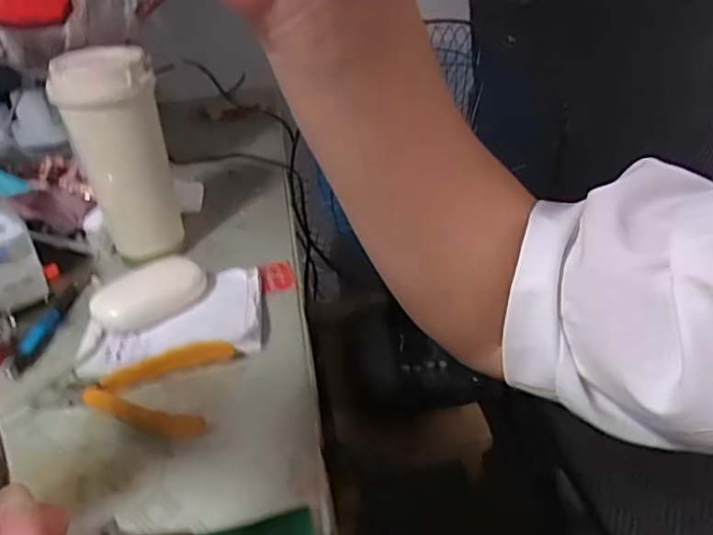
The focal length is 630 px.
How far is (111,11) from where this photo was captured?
594 millimetres

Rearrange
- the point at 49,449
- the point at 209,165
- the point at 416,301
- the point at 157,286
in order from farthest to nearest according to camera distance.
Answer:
the point at 209,165 > the point at 157,286 > the point at 49,449 > the point at 416,301

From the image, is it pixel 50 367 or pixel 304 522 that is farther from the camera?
pixel 50 367

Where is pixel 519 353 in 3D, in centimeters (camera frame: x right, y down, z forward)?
(8.0, 4.2, 30.9)

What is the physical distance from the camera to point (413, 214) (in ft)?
0.86

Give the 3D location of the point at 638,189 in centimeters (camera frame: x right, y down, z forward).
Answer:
(12.9, -3.6, 28.7)

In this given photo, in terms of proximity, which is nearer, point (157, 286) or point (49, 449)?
point (49, 449)

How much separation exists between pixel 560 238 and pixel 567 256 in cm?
1.2

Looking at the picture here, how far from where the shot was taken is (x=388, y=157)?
0.24 meters

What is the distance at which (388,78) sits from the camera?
226mm

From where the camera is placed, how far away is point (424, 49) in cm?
23.3

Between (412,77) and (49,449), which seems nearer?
(412,77)

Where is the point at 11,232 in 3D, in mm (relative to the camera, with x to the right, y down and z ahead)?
(-283, -29, 514)

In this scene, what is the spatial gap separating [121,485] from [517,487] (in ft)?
2.04

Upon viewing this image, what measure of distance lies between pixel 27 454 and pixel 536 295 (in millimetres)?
334

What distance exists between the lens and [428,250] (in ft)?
0.91

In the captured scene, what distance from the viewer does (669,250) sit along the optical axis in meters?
0.25

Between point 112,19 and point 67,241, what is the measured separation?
220 millimetres

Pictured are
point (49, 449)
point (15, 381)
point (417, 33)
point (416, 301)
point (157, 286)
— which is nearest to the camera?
point (417, 33)

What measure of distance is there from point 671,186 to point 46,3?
1.754ft

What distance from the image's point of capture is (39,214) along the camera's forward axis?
62.2cm

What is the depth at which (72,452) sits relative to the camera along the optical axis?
0.41 m

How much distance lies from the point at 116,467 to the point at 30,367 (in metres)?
0.15
